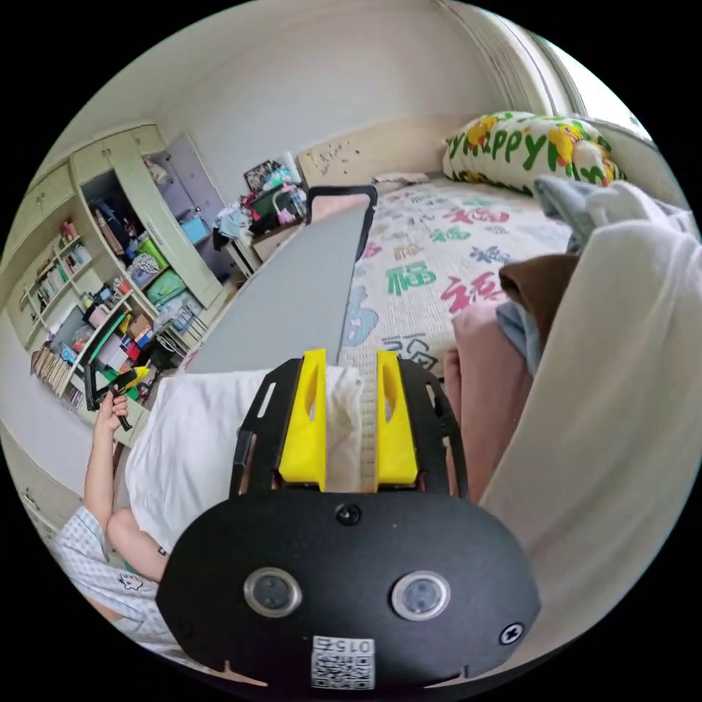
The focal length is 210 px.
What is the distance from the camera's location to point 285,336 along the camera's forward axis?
43.3cm

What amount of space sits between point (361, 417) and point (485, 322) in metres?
0.202

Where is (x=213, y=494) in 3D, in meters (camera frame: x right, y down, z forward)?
(-0.206, 0.208, 0.227)

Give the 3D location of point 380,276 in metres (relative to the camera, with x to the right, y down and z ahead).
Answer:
(0.076, -0.205, 0.503)

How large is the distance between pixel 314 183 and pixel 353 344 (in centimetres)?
247.6

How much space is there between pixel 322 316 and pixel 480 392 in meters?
0.348

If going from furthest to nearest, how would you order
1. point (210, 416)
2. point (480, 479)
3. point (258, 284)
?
point (258, 284) → point (210, 416) → point (480, 479)

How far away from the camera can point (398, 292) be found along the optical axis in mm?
434

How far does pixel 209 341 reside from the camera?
1.913ft

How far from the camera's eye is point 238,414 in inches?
13.21

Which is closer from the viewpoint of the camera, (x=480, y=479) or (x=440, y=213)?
(x=480, y=479)

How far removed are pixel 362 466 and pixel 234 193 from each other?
3295 millimetres

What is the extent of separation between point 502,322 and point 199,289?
3.186 m

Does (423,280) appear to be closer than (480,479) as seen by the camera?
No

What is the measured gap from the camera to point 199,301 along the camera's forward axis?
7.593ft

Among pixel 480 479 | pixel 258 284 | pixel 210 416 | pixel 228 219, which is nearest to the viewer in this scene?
pixel 480 479

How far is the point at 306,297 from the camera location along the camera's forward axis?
0.530 m

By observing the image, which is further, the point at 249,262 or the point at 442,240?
the point at 249,262

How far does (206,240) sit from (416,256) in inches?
133.89

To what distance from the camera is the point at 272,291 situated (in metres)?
0.659

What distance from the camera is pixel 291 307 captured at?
1.702ft

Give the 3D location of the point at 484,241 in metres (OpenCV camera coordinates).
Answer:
(0.377, -0.323, 0.459)

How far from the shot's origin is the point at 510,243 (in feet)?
1.379
